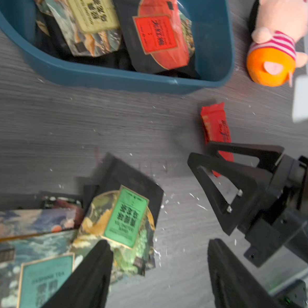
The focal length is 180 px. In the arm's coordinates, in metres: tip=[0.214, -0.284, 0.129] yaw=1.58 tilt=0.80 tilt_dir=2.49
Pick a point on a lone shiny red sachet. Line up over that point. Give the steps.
Lone shiny red sachet: at (216, 127)
Going straight down, the gripper lands at: (106, 219)
Gap right in the image ≈ 0.176 m
Gap up in the image ≈ 0.111 m
Image right, in the arm's axes = (cos(yaw), sin(yaw)) = (cos(1.58), sin(1.58)) = (-0.009, 1.000)
Image up, in the arm's axes = (-sin(yaw), cos(yaw)) = (-1.000, -0.009)
Move = gap right · image right + gap up · image up = 0.176 · (-0.009, 1.000) + 0.111 · (-1.000, -0.009) = (-0.113, 0.175) m
Goal = tip + move = (0.214, -0.284) + (-0.113, 0.175) = (0.101, -0.109) m
Distance to move = √((-0.113)² + 0.175²) = 0.208 m
Lined up already (within 0.02 m)? 0.208 ≥ 0.02, so no
